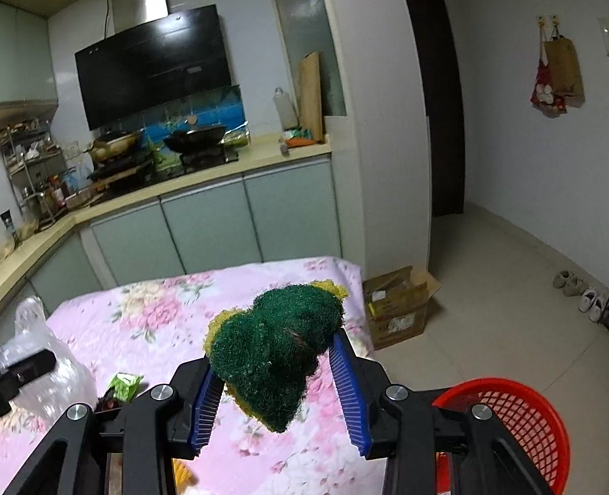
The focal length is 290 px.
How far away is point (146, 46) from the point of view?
112.3 cm

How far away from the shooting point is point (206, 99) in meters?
1.458

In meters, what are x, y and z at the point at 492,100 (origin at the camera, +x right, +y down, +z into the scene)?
(1.362, -1.065, 1.583)

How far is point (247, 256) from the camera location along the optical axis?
132.0cm

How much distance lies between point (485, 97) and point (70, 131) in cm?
277.8

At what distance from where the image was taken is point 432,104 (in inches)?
72.13

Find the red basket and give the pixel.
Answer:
(515, 415)

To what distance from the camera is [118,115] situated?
4.101ft

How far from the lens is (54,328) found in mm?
429

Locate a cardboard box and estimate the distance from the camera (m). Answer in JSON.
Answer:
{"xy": [401, 307], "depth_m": 1.099}

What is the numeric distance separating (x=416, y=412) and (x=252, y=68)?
5.830 ft

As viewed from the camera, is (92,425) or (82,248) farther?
(82,248)

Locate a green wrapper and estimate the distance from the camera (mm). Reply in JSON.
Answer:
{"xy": [123, 384], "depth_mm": 298}

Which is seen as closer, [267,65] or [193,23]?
[193,23]

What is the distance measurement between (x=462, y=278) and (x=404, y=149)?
891mm

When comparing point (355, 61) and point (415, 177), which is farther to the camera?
point (415, 177)

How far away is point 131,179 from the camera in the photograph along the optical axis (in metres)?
1.211

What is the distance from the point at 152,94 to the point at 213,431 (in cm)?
160.3

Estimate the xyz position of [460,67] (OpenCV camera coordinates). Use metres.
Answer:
(1.233, -1.398, 1.718)

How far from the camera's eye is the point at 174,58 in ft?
3.964
